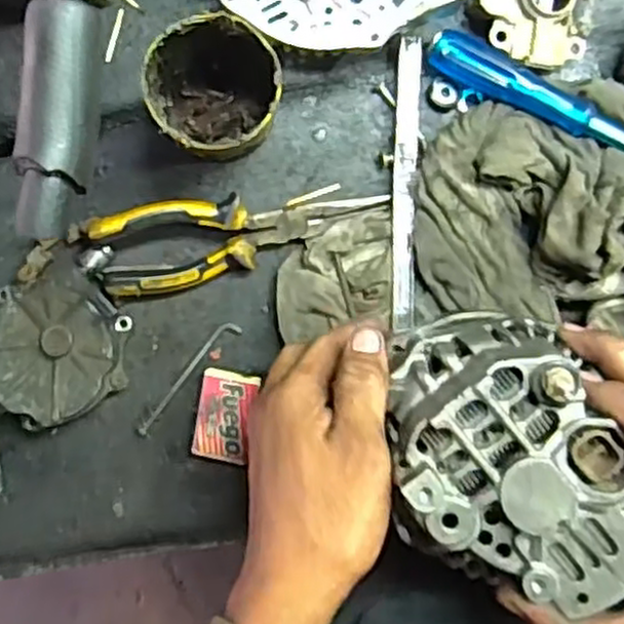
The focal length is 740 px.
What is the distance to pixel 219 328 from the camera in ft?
1.681

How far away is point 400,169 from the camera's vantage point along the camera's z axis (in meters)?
0.491

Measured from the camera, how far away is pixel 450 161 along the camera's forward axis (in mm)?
474

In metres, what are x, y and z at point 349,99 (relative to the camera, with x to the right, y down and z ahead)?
(0.026, -0.146, 0.495)

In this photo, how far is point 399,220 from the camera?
494 millimetres

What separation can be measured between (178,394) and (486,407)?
227 mm

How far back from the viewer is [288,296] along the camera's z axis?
496mm

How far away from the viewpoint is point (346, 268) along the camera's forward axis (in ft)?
1.637

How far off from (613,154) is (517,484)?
0.212 m

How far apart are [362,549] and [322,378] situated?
81 millimetres

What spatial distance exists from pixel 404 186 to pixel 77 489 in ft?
0.966

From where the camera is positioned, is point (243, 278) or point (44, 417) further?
point (243, 278)

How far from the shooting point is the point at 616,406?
0.365 metres

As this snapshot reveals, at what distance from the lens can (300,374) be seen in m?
0.404

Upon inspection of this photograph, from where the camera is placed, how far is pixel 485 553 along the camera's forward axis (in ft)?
1.264

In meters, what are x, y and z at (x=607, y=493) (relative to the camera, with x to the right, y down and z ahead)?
(0.125, 0.072, 0.370)

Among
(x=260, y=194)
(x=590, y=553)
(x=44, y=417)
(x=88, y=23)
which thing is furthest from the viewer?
(x=260, y=194)

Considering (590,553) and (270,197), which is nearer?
(590,553)

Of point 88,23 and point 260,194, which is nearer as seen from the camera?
point 88,23

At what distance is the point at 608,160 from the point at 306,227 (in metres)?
0.186

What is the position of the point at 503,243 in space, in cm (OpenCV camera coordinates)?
(11.9, -4.7, 49.4)

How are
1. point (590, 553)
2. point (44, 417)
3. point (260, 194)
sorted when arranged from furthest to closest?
point (260, 194)
point (44, 417)
point (590, 553)

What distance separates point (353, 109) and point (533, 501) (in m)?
0.259
